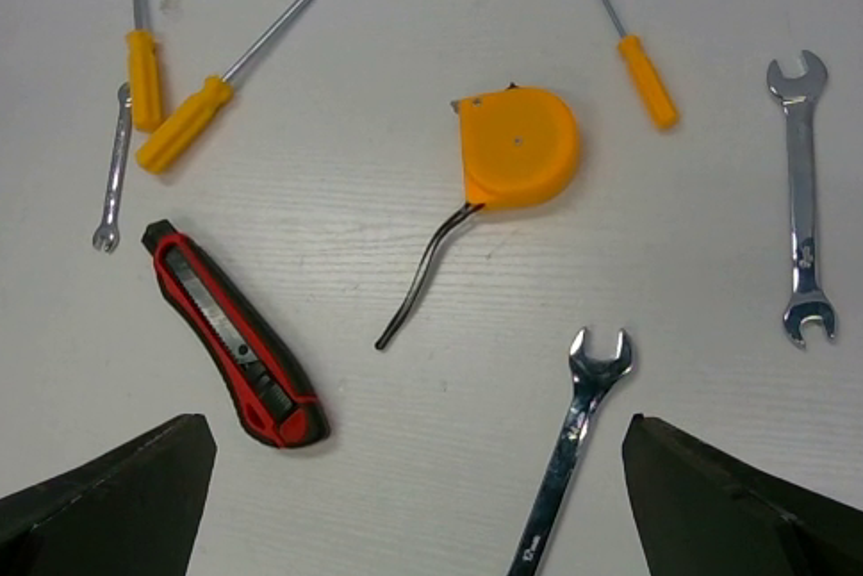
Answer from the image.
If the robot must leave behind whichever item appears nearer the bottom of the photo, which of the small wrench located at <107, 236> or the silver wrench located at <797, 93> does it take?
the silver wrench
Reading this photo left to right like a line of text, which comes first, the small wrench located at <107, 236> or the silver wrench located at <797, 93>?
the small wrench
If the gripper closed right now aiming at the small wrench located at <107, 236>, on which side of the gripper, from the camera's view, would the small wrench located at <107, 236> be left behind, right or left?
left
